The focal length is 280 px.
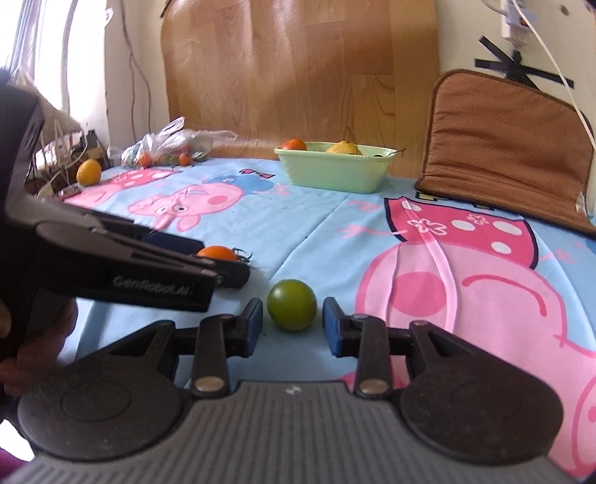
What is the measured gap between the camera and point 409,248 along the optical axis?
0.221 metres

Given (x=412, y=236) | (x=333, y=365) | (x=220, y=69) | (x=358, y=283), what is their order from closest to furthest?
(x=333, y=365) → (x=358, y=283) → (x=412, y=236) → (x=220, y=69)

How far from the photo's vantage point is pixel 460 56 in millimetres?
359

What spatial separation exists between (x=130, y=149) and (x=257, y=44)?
41.2 cm

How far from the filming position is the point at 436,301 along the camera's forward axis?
0.532ft

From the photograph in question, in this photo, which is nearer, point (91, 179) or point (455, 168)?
point (455, 168)

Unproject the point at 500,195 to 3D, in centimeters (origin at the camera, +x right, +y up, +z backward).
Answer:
(33.5, 7.2, -35.0)

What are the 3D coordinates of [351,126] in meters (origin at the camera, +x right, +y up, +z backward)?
(0.123, 0.235, -0.533)

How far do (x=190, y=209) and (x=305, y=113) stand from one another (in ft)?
1.213

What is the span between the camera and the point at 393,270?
7.68 inches

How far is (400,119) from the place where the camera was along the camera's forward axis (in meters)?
0.478

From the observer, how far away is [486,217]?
0.284 m

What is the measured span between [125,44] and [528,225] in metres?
1.123

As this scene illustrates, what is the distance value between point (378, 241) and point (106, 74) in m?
0.933

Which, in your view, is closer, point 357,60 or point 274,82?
point 357,60

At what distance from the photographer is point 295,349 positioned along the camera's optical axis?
14.0 centimetres

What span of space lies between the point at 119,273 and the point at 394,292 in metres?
0.159

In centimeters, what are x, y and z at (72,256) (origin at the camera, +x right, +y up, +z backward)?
(-7.5, -0.6, -7.3)

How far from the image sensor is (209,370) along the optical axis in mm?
62

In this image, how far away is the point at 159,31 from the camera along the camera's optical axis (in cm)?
61.2

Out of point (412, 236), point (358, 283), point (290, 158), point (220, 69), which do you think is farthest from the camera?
point (220, 69)

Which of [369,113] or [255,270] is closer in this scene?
[255,270]

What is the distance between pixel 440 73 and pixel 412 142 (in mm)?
155
